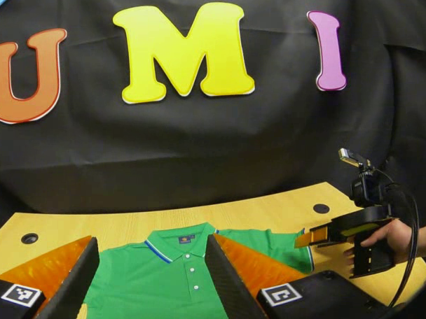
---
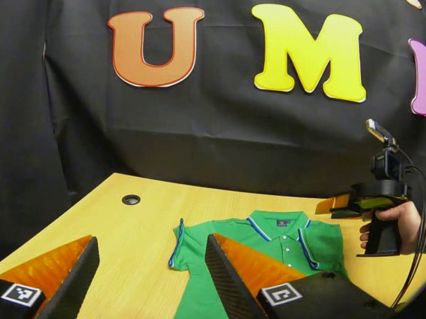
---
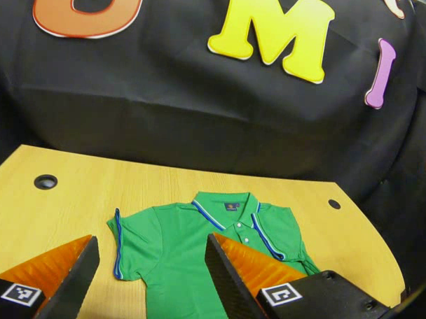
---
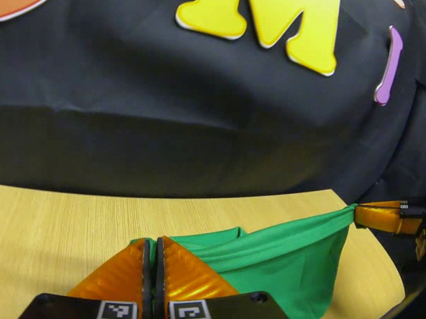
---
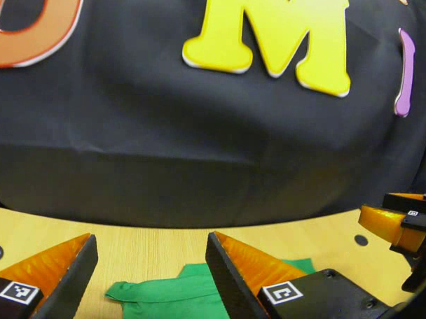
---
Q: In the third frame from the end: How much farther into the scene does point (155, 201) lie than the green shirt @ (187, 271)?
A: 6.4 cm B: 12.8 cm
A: B
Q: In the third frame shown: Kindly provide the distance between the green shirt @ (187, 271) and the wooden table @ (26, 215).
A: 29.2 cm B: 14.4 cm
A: A
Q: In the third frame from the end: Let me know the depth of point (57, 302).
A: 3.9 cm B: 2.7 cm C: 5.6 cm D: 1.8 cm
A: C
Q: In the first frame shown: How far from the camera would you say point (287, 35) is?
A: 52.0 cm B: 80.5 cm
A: A
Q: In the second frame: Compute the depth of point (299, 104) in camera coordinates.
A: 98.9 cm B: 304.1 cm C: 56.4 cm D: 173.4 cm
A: C
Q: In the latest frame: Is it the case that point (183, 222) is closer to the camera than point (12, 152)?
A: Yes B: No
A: B
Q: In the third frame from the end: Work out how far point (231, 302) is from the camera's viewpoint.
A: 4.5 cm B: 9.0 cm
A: B
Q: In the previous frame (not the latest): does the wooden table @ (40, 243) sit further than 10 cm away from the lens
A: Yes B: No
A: A
